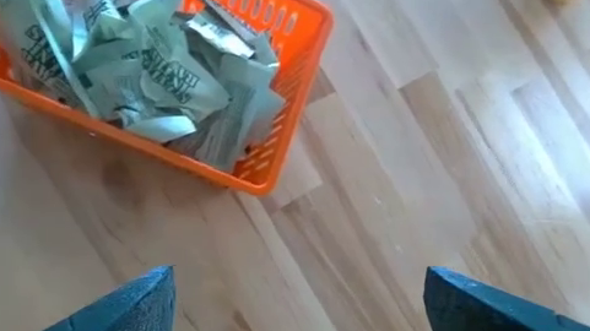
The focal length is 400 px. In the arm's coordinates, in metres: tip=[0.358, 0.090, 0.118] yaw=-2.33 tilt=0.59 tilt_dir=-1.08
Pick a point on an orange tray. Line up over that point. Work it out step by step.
Orange tray: pixel (283, 14)
Where the gripper would land: (240, 288)
Offset right in the picture ≈ 0.015 m
Offset up in the picture ≈ 0.145 m
Picture right, in the arm's axes = (cos(yaw), sin(yaw)) = (cos(-2.33), sin(-2.33)) = (-0.688, -0.725)
Picture up, in the arm's axes = (-sin(yaw), cos(yaw)) = (0.725, -0.688)
Move = offset right × picture right + offset up × picture up = 0.015 × (-0.688, -0.725) + 0.145 × (0.725, -0.688) = (0.095, -0.111) m
New position = tip + move = (0.358, 0.090) + (0.095, -0.111) = (0.453, -0.021) m
Length of the move = √(0.095² + (-0.111)²) = 0.146 m
Lined up to begin with (within 0.02 m)? 0.146 ≥ 0.02, so no
